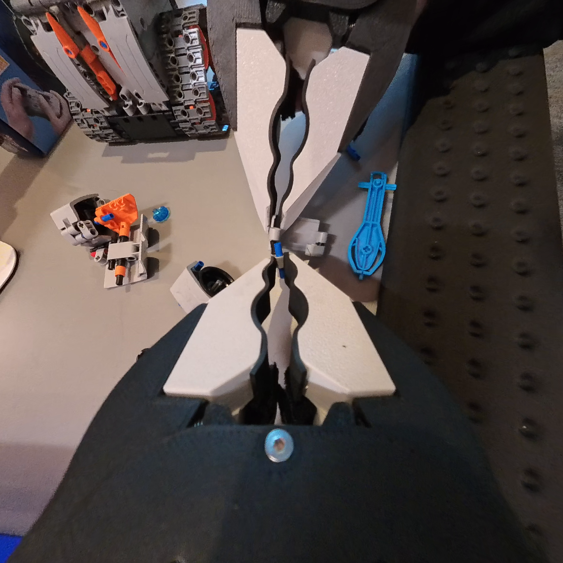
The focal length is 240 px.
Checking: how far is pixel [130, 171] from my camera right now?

25.9 centimetres

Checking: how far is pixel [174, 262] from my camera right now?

20.9 centimetres

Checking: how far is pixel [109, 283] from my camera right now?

20.9 centimetres

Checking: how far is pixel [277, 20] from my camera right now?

10.5 centimetres

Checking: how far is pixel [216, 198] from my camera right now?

22.5 centimetres

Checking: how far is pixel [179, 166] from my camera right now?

24.8 centimetres

